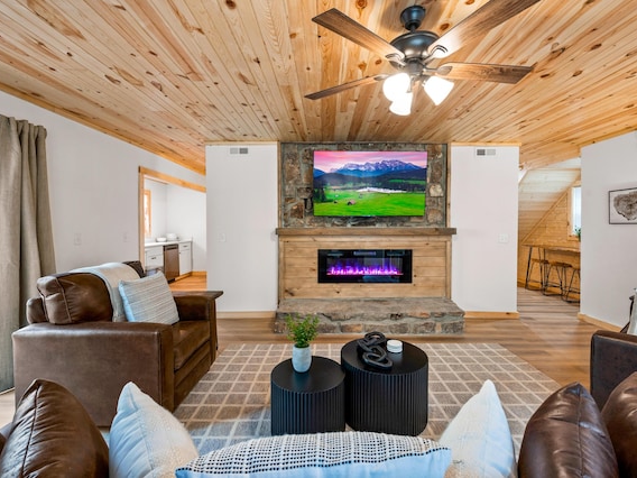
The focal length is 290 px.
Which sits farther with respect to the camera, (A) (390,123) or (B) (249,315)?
(B) (249,315)

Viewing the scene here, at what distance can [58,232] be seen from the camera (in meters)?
3.00

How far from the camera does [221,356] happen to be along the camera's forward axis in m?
2.90

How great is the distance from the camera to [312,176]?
4.12m

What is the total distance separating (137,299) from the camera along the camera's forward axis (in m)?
2.17

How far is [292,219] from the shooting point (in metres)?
4.17

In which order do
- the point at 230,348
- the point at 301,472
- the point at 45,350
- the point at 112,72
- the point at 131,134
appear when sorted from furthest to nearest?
the point at 131,134
the point at 230,348
the point at 112,72
the point at 45,350
the point at 301,472

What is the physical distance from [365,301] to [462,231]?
5.50ft

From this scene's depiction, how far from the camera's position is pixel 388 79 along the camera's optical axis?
5.33 feet

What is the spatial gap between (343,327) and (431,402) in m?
1.44

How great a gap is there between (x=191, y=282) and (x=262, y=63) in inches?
220

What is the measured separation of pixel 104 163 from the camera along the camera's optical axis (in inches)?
140

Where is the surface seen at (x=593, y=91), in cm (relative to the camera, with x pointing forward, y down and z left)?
(240, -128, -239)

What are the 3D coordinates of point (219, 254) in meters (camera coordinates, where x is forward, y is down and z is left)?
(4.13, 0.21, 1.37)

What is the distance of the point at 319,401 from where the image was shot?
5.08 feet

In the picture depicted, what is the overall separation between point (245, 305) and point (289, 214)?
142 centimetres

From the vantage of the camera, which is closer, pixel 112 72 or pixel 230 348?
pixel 112 72

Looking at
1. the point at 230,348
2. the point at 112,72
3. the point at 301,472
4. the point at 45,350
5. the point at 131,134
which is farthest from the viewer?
the point at 131,134

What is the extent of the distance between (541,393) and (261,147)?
3963 millimetres

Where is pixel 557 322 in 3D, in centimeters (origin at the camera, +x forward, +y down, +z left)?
(372, 112, -320)

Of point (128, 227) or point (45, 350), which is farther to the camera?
point (128, 227)

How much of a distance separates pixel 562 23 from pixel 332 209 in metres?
2.82

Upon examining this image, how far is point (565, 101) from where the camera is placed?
2.60m
